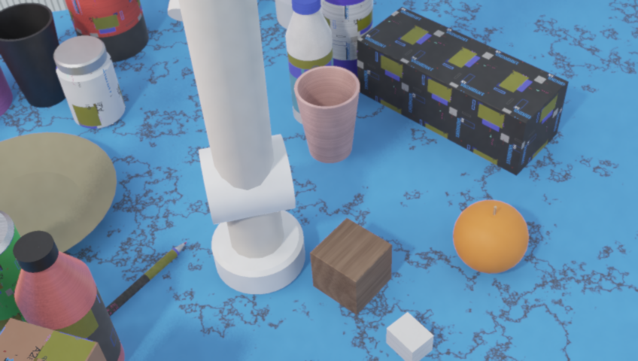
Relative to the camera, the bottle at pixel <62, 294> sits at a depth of 0.612m.
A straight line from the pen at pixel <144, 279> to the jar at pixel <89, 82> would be 0.243m long.
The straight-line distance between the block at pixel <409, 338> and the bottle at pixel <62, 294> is 0.289m.
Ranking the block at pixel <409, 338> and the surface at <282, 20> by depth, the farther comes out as the surface at <282, 20>.
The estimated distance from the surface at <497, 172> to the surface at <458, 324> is 0.198m.
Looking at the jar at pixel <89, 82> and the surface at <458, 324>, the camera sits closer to the surface at <458, 324>.
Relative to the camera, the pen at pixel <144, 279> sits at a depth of 0.768m.
